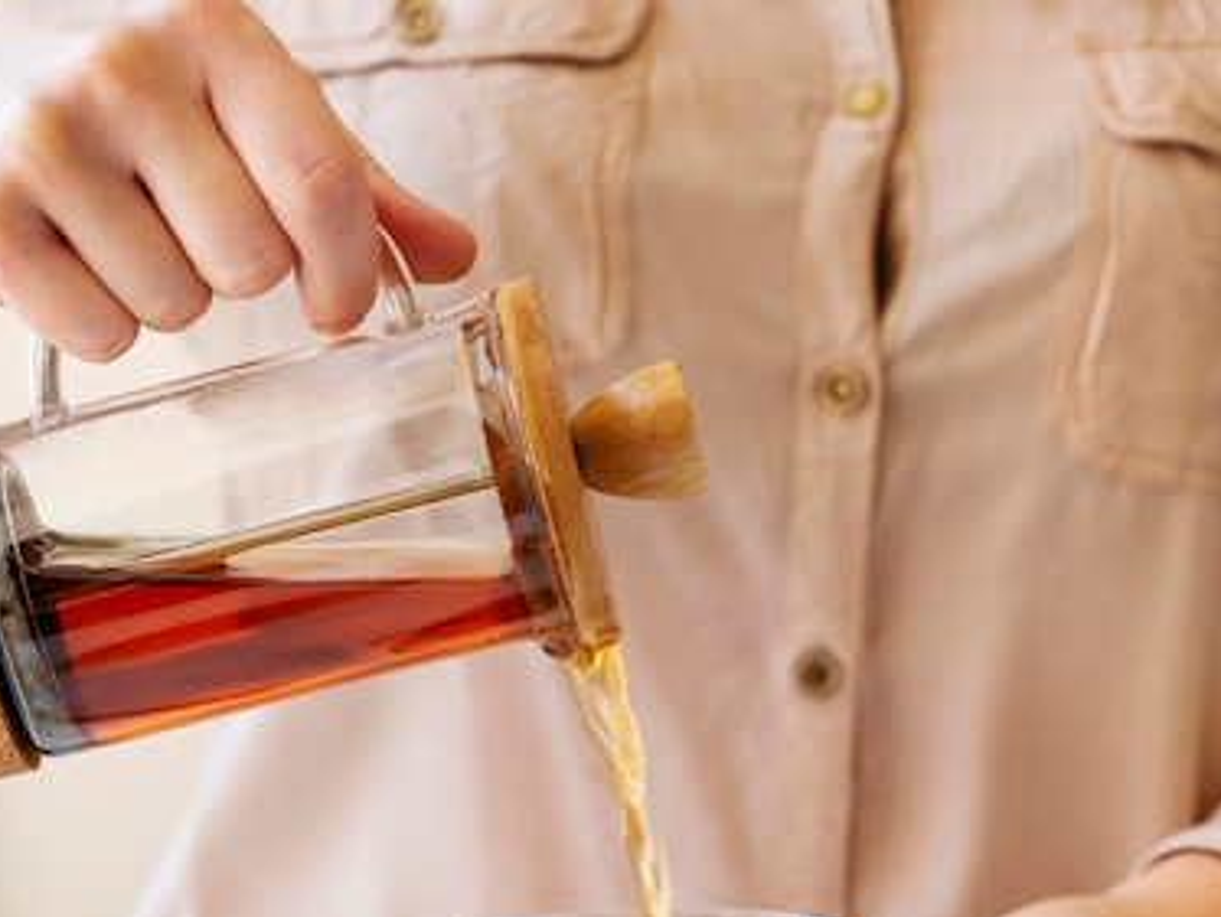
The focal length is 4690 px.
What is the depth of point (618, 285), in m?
1.178
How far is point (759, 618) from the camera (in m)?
1.199
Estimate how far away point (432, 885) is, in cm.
121.3
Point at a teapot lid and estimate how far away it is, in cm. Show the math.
Position in the image: (592, 448)
Opposite edges: (530, 279), (618, 634)
Size in the image = sqrt((618 - 530)**2 + (634 - 279)**2) = 366 px
Physical size ~ 7.3 cm
Depth = focal length * physical size / size in the image = 4690 * 7.3 / 366 = 93.5 cm
